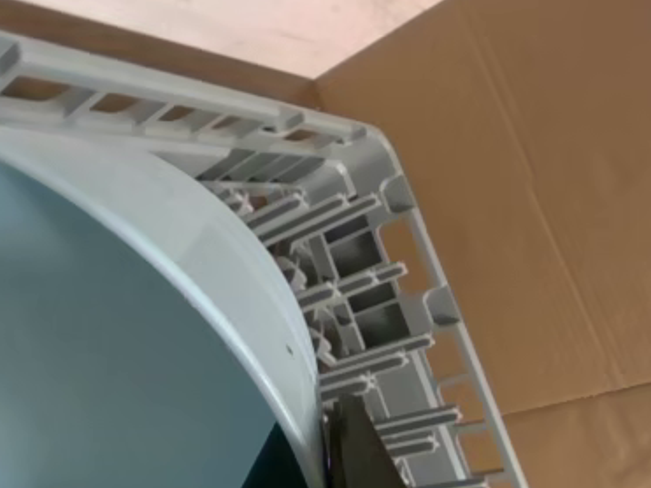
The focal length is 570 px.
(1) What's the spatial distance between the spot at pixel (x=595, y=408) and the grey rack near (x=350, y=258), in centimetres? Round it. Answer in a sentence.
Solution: A straight line from the spot at pixel (x=595, y=408) to the grey rack near (x=350, y=258) would be 28 cm long.
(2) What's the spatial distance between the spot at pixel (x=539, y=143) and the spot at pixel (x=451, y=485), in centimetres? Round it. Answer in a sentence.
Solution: A straight line from the spot at pixel (x=539, y=143) to the spot at pixel (x=451, y=485) would be 32 cm long.
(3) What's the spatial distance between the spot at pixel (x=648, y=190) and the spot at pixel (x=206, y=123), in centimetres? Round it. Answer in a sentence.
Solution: A straight line from the spot at pixel (x=648, y=190) to the spot at pixel (x=206, y=123) would be 40 cm long.
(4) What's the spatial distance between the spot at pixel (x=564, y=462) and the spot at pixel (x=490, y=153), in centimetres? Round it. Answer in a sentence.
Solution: A straight line from the spot at pixel (x=564, y=462) to the spot at pixel (x=490, y=153) would be 31 cm long.
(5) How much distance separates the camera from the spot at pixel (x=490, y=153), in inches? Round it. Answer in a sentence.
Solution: The z-distance from the camera to the spot at pixel (x=490, y=153) is 22 in.
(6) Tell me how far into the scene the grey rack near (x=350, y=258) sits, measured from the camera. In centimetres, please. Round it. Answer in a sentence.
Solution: The grey rack near (x=350, y=258) is at a depth of 48 cm.
